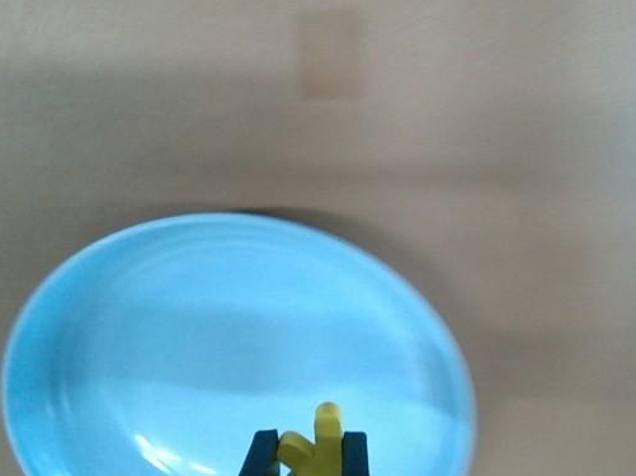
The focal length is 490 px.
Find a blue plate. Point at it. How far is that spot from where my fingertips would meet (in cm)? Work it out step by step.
Where the fingertips would meet: pixel (310, 459), depth ≈ 16.4 cm
Blue plate: pixel (194, 331), depth ≈ 21.4 cm
Forward = object depth - fingertip depth = 21.4 - 16.4 = 5.0 cm
Right of the fingertips ≈ -5.4 cm
Down from the fingertips ≈ -3.7 cm
Distance = √(forward² + right² + down²) = √(5.0² + (-5.4)² + (-3.7)²) = 8.2 cm
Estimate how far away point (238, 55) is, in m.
0.178
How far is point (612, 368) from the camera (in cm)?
22.4
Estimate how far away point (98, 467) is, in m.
0.235
